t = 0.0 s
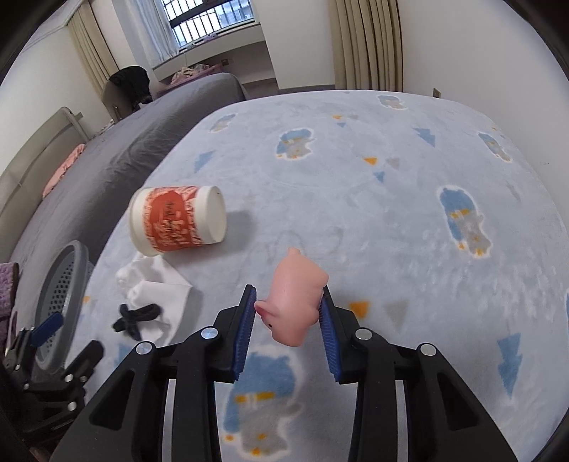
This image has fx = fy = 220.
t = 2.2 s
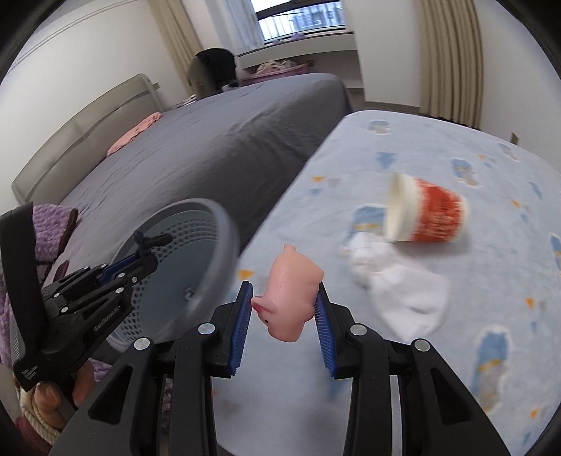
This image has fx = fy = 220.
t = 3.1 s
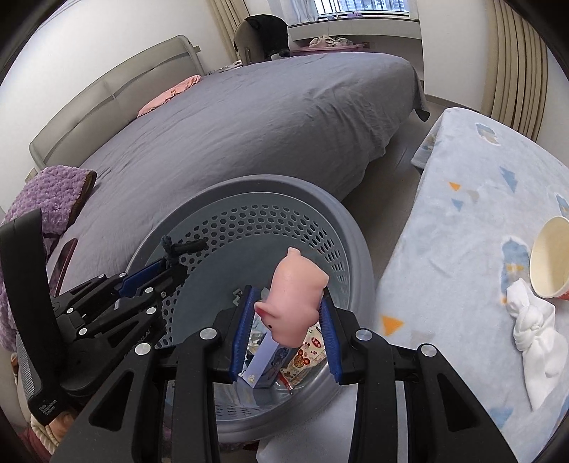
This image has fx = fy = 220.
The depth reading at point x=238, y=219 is 287 mm.
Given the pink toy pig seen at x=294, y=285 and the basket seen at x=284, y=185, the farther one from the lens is the basket.
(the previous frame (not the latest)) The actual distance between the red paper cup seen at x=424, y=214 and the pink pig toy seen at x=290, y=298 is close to 144 mm.
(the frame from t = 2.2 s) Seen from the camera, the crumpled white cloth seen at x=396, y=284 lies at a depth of 159 mm.
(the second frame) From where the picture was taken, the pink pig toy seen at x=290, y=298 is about 105 mm away.
